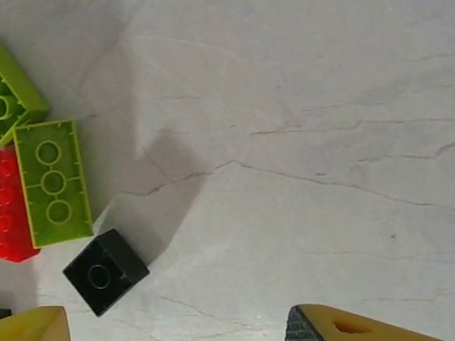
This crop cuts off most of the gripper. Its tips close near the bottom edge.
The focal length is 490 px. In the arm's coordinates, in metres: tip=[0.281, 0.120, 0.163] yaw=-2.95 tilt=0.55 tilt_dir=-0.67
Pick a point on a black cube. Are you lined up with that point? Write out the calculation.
Black cube: pixel (105, 271)
Going straight down, the gripper lands at: (294, 206)
Gap right in the image ≈ -0.094 m
Gap up in the image ≈ -0.037 m
Image right, in the arm's axes = (cos(yaw), sin(yaw)) = (cos(-2.95), sin(-2.95)) = (-0.982, -0.190)
Image up, in the arm's axes = (-sin(yaw), cos(yaw)) = (0.190, -0.982)
Move = gap right × image right + gap up × image up = -0.094 × (-0.982, -0.190) + (-0.037) × (0.190, -0.982) = (0.085, 0.054) m
Goal = tip + move = (0.281, 0.120) + (0.085, 0.054) = (0.366, 0.174) m
Length of the move = √(0.085² + 0.054²) = 0.101 m
Lined up (within 0.02 m)? 0.101 ≥ 0.02, so no
